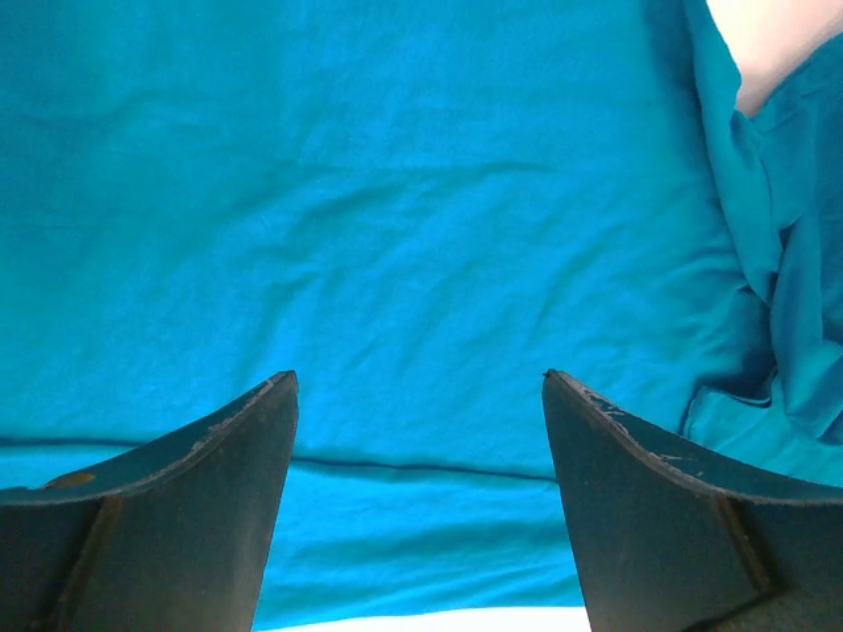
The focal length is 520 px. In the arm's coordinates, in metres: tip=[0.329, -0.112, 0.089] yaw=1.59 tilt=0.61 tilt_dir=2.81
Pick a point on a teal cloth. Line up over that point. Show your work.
Teal cloth: pixel (414, 204)
Where the gripper would land: (378, 304)
Offset right in the image ≈ 0.016 m
Offset up in the image ≈ 0.043 m
Image right, in the arm's axes = (cos(yaw), sin(yaw)) = (cos(1.59), sin(1.59)) = (-0.019, 1.000)
Image up, in the arm's axes = (-sin(yaw), cos(yaw)) = (-1.000, -0.019)
Move = offset right * image right + offset up * image up = 0.016 * (-0.019, 1.000) + 0.043 * (-1.000, -0.019) = (-0.043, 0.015) m
Goal = tip + move = (0.329, -0.112) + (-0.043, 0.015) = (0.286, -0.097) m
Distance to move = sqrt((-0.043)^2 + 0.015^2) = 0.046 m
Lined up to begin with (within 0.02 m)? 0.046 >= 0.02, so no
